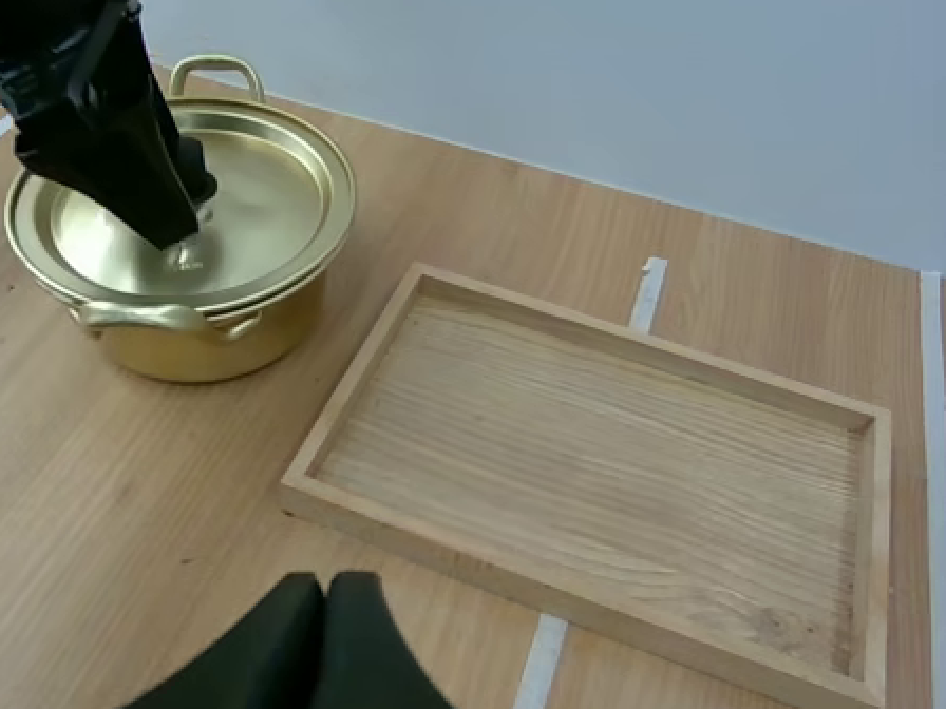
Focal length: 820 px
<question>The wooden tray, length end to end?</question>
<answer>roughly 0.259 meters</answer>
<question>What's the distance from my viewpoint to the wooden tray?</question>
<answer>roughly 0.386 meters</answer>
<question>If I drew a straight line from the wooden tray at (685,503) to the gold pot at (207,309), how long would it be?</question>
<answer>roughly 0.237 meters</answer>
